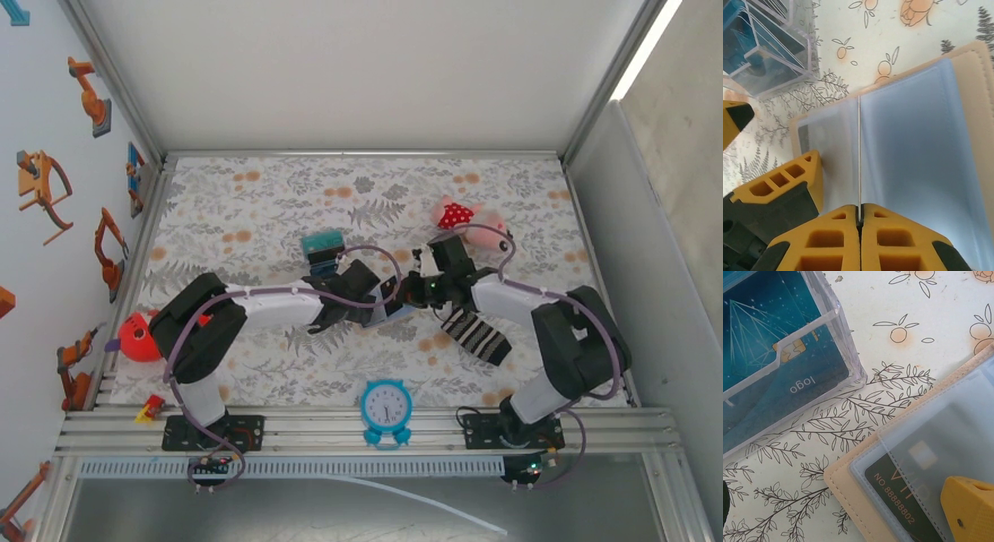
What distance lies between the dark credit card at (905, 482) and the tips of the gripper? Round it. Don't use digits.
Three centimetres
